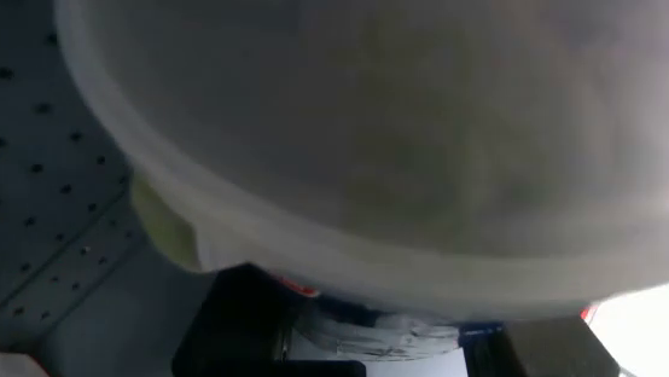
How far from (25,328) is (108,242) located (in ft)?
0.235

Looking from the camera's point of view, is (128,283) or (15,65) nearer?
(15,65)

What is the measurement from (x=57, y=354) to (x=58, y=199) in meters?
0.121

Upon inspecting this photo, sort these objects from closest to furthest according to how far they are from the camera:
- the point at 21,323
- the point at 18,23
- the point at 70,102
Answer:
1. the point at 18,23
2. the point at 70,102
3. the point at 21,323

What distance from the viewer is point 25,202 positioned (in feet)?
0.686

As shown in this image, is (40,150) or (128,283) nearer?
(40,150)

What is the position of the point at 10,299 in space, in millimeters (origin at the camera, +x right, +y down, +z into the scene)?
(-193, 66, 235)

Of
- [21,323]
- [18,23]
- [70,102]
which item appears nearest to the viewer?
[18,23]

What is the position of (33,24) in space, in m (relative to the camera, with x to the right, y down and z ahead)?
(-0.126, -0.069, 0.166)

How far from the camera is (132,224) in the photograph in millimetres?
289

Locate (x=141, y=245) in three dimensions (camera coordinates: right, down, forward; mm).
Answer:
(-147, 44, 303)

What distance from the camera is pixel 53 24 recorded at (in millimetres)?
173

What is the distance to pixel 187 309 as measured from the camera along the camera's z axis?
28.2cm

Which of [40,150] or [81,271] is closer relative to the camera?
[40,150]

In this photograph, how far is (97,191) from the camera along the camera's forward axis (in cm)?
24.5

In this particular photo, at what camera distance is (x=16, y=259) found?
22.4 centimetres

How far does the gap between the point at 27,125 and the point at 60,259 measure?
10.0 centimetres

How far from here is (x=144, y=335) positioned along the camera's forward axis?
274 millimetres

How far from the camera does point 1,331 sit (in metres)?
0.243

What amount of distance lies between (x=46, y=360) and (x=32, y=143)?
165 mm

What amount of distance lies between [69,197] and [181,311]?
0.351ft

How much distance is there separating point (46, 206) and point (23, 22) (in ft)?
0.336

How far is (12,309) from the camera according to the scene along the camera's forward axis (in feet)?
0.789
